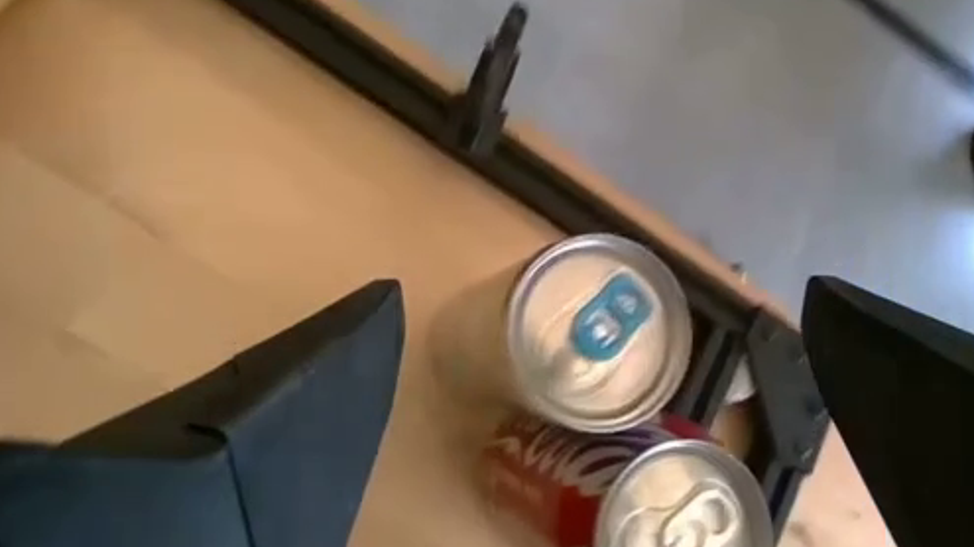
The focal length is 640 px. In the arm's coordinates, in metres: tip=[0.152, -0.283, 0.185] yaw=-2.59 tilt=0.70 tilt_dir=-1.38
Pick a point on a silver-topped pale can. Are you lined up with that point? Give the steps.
Silver-topped pale can: at (597, 329)
Where the gripper would land, going straight down: (514, 348)
Offset right in the image ≈ 0.023 m
Offset up in the image ≈ 0.006 m
Image right, in the arm's axes = (cos(yaw), sin(yaw)) = (cos(-2.59), sin(-2.59)) = (-0.852, -0.524)
Image up, in the arm's axes = (-sin(yaw), cos(yaw)) = (0.524, -0.852)
Move = offset right × image right + offset up × image up = 0.023 × (-0.852, -0.524) + 0.006 × (0.524, -0.852) = (-0.016, -0.017) m
Goal = tip + move = (0.152, -0.283) + (-0.016, -0.017) = (0.136, -0.300) m
Distance to move = √((-0.016)² + (-0.017)²) = 0.023 m
Lined up (within 0.02 m)? 0.023 ≥ 0.02, so no
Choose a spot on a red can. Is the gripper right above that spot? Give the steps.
Red can: at (679, 516)
Where the gripper would land, going straight down: (514, 348)
Offset right in the image ≈ 0.050 m
Offset up in the image ≈ -0.045 m
Image right, in the arm's axes = (cos(yaw), sin(yaw)) = (cos(-2.59), sin(-2.59)) = (-0.852, -0.524)
Image up, in the arm's axes = (-sin(yaw), cos(yaw)) = (0.524, -0.852)
Move = offset right × image right + offset up × image up = 0.050 × (-0.852, -0.524) + (-0.045) × (0.524, -0.852) = (-0.066, 0.012) m
Goal = tip + move = (0.152, -0.283) + (-0.066, 0.012) = (0.086, -0.271) m
Distance to move = √((-0.066)² + 0.012²) = 0.067 m
Lined up (within 0.02 m)? 0.067 ≥ 0.02, so no
